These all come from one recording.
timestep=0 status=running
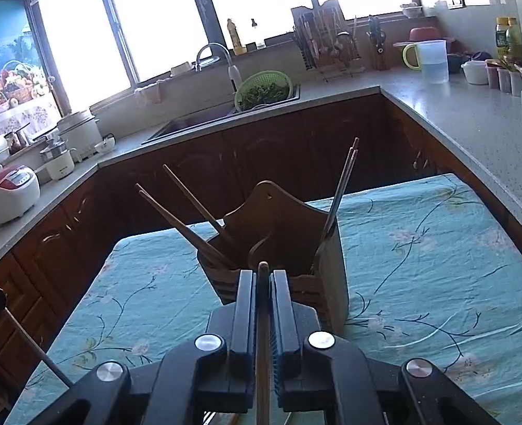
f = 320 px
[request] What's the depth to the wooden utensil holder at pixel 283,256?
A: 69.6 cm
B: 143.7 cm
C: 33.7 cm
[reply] C
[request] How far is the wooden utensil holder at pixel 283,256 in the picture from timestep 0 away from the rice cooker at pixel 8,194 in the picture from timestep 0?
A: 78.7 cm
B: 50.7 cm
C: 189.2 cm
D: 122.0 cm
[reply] D
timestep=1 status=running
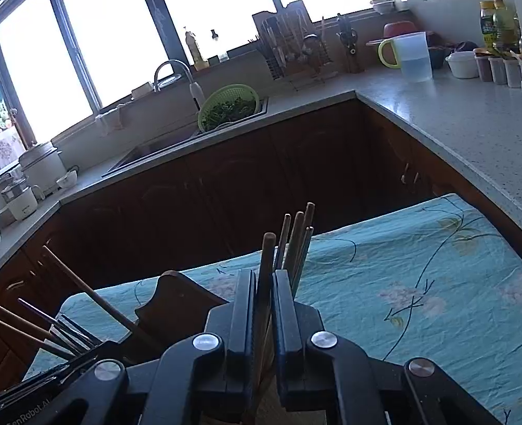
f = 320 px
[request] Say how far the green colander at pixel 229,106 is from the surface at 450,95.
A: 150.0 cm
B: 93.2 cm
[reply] B
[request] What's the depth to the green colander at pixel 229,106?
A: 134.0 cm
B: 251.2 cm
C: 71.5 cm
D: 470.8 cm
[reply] A
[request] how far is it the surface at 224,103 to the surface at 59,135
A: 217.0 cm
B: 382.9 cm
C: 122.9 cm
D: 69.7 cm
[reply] C
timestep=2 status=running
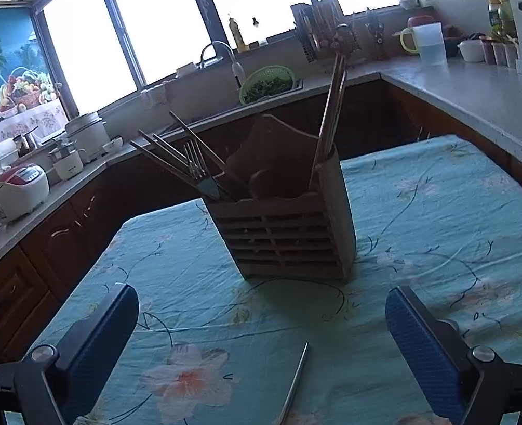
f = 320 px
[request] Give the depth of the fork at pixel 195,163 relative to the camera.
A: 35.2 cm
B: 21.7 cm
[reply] A
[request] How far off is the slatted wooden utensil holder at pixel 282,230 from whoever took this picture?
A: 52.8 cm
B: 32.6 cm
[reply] B
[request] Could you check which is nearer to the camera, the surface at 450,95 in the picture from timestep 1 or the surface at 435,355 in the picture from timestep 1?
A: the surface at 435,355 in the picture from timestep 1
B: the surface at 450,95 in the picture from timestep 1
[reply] A
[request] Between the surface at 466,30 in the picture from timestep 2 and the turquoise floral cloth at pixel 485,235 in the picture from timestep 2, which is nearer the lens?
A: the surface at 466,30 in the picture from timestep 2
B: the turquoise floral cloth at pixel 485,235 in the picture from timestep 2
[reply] B
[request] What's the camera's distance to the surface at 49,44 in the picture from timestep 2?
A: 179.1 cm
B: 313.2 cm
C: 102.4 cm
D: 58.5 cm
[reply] A
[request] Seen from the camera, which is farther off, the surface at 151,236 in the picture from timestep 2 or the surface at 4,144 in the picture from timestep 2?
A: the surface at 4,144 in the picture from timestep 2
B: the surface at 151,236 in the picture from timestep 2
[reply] A
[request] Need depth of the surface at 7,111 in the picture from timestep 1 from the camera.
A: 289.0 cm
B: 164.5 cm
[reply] B
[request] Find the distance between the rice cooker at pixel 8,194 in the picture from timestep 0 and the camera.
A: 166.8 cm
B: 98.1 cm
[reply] B
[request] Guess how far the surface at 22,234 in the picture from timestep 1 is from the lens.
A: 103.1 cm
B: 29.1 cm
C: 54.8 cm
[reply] A
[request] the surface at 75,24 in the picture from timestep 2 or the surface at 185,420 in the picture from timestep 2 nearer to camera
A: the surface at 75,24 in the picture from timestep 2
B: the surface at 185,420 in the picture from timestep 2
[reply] B
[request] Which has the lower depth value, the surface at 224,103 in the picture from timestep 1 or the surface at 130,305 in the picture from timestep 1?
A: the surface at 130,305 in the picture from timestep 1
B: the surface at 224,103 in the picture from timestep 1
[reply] A
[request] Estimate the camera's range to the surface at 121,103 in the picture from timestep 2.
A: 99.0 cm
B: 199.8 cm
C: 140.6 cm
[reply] B
